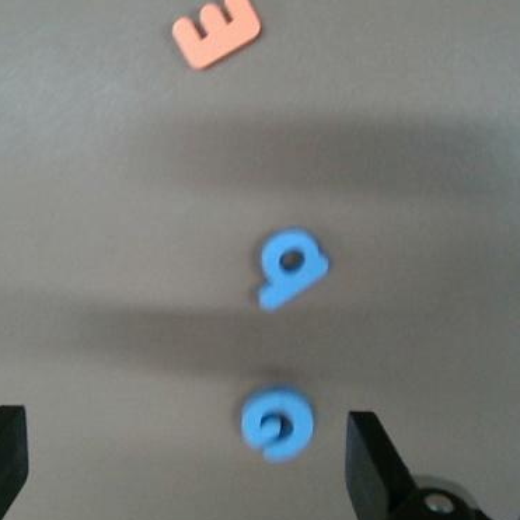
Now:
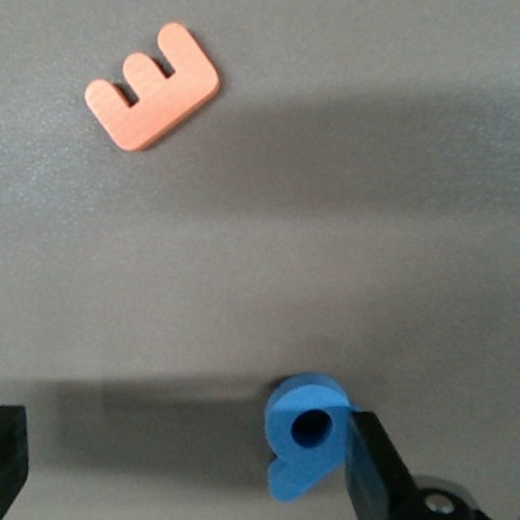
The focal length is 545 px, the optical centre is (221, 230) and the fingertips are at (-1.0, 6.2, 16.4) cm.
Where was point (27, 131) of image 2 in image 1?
[126, 47]
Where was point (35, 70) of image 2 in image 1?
[138, 7]
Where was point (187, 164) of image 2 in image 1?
[231, 82]
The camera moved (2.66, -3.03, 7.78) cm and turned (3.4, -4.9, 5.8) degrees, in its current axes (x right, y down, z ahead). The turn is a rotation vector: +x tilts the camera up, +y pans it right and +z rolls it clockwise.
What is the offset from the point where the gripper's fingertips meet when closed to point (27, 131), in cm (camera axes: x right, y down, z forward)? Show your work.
Same point in image 1: (126, 47)
Lens distortion: small
Corrected for the turn = (126, 47) rotated by (-3.4, 4.9, -5.8) degrees = (159, 92)
Parallax in x = 159 - 27 = 132 px
Pixels from centre = 159 - 221 = -62 px
Depth = (focal length * move right - pixels from centre * move ahead) / parallax = (545 * 2.66 - (-62) * 7.78) / 132 = (1449.7 - (-482.36)) / 132 = 1932.06 / 132 = 14.6 cm
Right of the camera = (x - centre x) * depth / focal length = (27 - 221) * 14.6 / 545 = -5.2 cm
Down from the camera = (y - centre y) * depth / focal length = (131 - 230) * 14.6 / 545 = -2.7 cm
From the fingertips = (right, down, depth) - fingertips = (-5.2, -2.7, 14.6) - (-1.0, 6.2, 16.4) = (-4.2, -8.9, -1.8) cm
Between the fingers? no
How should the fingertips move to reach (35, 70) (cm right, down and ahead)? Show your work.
Same point in image 1: (138, 7)
Lens distortion: small
Corrected for the turn = (138, 7) rotated by (-3.4, 4.9, -5.8) degrees = (167, 53)
Parallax in x = 167 - 35 = 132 px
Pixels from centre = 167 - 221 = -54 px
Depth = (focal length * move right - pixels from centre * move ahead) / parallax = (545 * 2.66 - (-54) * 7.78) / 132 = (1449.7 - (-420.12)) / 132 = 1869.82 / 132 = 14.2 cm
Right of the camera = (x - centre x) * depth / focal length = (35 - 221) * 14.2 / 545 = -4.8 cm
Down from the camera = (y - centre y) * depth / focal length = (70 - 230) * 14.2 / 545 = -4.2 cm
From the fingertips = (right, down, depth) - fingertips = (-4.8, -4.2, 14.2) - (-1.0, 6.2, 16.4) = (-3.8, -10.4, -2.2) cm
Between the fingers? no
